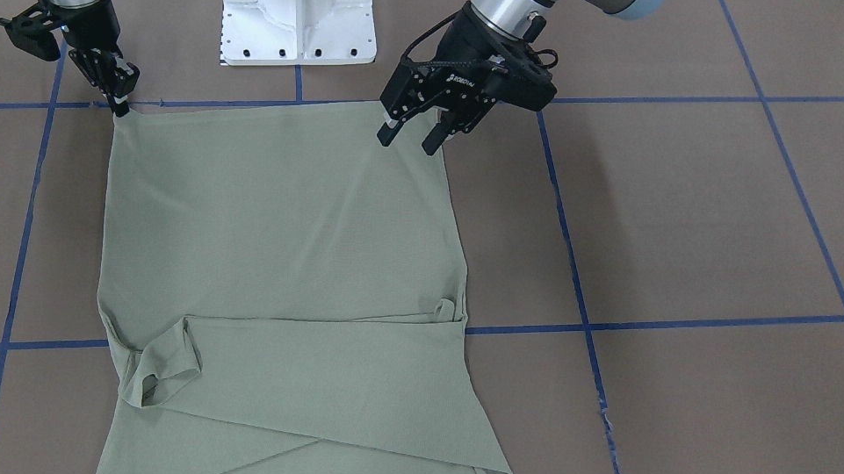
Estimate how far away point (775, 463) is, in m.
0.79
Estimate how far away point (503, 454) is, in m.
0.77
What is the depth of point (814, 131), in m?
1.02
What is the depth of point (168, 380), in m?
0.79
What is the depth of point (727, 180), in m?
0.97
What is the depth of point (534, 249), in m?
0.91
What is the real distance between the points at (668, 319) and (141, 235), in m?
0.77
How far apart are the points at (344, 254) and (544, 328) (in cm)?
30.1
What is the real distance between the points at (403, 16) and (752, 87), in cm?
62.6
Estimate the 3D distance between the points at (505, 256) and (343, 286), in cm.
24.5
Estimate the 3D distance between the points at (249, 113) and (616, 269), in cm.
61.5
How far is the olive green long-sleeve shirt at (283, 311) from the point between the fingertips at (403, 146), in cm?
28.2
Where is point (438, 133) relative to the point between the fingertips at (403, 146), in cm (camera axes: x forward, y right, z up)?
-0.3, 4.2, 1.4
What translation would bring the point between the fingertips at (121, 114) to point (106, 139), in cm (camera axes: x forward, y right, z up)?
1.1, -2.7, -3.6
